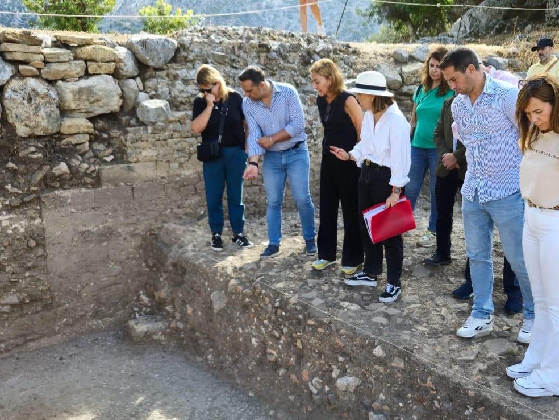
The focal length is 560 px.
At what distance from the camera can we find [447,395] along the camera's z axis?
3231mm

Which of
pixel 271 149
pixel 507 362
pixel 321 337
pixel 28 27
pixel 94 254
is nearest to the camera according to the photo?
pixel 507 362

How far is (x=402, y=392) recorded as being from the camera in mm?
3462

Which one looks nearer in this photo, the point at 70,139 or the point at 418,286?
the point at 418,286

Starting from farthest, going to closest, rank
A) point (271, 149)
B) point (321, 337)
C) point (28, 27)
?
1. point (28, 27)
2. point (271, 149)
3. point (321, 337)

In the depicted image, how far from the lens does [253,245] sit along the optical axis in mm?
5591

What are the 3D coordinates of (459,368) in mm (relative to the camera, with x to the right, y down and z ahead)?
(1069, 938, 3330)

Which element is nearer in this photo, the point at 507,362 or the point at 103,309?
the point at 507,362

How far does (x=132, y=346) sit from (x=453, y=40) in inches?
428

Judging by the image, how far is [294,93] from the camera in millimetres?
4842

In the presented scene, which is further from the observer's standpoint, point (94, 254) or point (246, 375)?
point (94, 254)

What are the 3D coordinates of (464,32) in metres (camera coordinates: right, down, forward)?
(4.91, -4.72, 14.93)

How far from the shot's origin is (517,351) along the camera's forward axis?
347cm

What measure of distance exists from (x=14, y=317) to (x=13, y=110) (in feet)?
6.53

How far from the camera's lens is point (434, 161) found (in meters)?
5.06

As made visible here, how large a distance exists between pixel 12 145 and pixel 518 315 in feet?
15.4

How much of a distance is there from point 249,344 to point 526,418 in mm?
2322

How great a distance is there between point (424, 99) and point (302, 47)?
256cm

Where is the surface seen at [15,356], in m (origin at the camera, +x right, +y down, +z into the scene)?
(-2.55, 1.41, 5.36)

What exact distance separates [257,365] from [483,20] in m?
13.1

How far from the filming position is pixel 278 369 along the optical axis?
434 centimetres

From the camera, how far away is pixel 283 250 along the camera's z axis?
5.37m

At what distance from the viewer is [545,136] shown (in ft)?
9.46
